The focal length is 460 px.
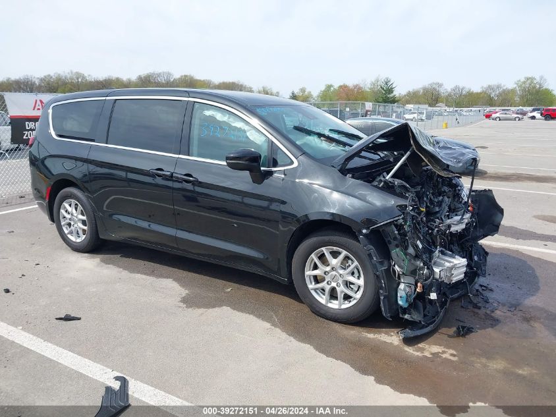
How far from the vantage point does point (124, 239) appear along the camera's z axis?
5.23m

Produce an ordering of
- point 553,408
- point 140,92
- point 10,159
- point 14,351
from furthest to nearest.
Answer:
1. point 10,159
2. point 140,92
3. point 14,351
4. point 553,408

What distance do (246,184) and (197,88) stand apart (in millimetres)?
1390

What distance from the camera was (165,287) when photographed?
4712mm

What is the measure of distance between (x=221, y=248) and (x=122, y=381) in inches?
61.9

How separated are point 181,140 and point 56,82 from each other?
32.2 m

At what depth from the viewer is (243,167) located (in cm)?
399

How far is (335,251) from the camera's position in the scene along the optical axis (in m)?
3.85

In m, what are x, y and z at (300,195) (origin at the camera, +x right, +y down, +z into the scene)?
(0.19, -0.11, 3.90)

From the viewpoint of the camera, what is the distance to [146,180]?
4.73 metres

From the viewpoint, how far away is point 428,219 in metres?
3.89

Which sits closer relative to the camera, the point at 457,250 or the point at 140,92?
the point at 457,250

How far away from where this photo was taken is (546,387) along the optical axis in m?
3.08

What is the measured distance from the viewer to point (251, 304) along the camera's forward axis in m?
4.35

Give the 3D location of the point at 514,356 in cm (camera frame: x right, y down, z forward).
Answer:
(177, 111, 347)

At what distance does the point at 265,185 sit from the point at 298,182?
0.31 m

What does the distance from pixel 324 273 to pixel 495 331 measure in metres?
1.49

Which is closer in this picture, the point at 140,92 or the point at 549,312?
the point at 549,312

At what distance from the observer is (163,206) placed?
4.69 meters

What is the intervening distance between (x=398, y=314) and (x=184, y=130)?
265 cm

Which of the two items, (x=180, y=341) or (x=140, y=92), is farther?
(x=140, y=92)

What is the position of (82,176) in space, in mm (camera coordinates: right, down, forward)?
(-2223, -366, 5275)

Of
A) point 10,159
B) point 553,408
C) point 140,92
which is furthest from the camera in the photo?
point 10,159
